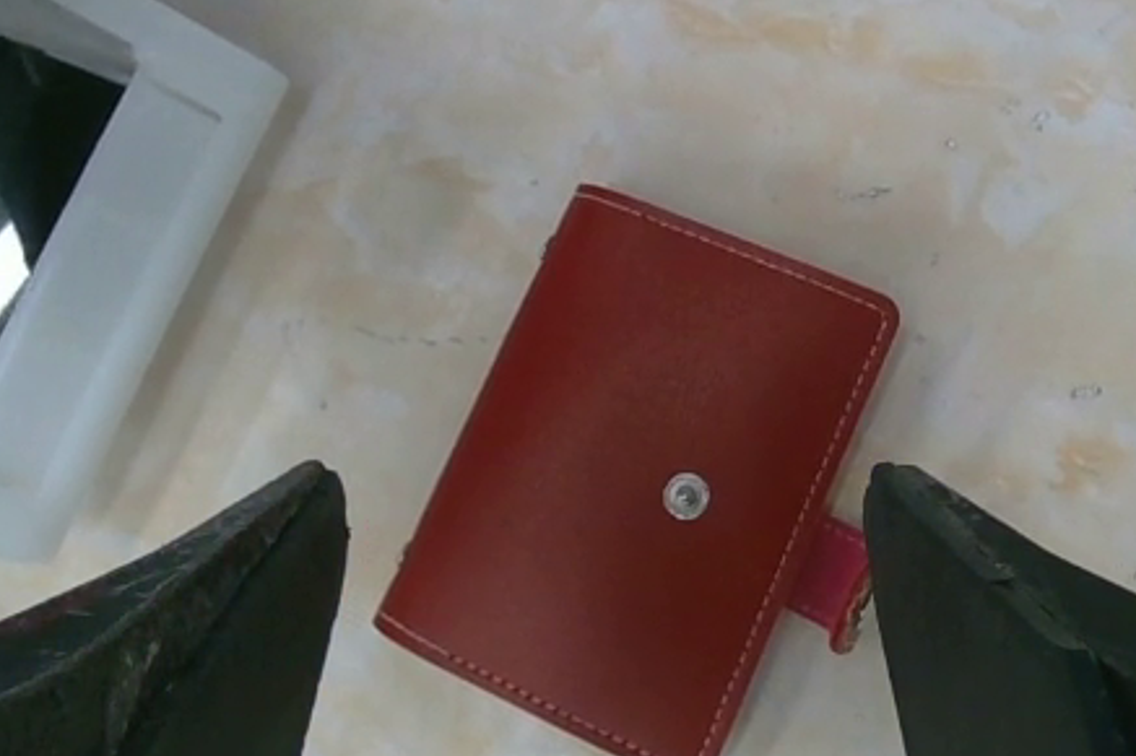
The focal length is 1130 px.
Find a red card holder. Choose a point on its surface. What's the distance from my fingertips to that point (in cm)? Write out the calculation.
Where the fingertips would meet: at (610, 484), depth ≈ 14.9 cm
Red card holder: at (627, 531), depth ≈ 22.6 cm
Ahead = object depth − fingertip depth = 22.6 − 14.9 = 7.7 cm
Right of the fingertips ≈ 0.1 cm
Down from the fingertips ≈ 2.0 cm
Distance = √(ahead² + right² + down²) = √(7.7² + 0.1² + 2.0²) = 8.0 cm
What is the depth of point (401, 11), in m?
0.28
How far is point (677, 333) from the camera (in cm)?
23.0
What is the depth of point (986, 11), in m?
0.25
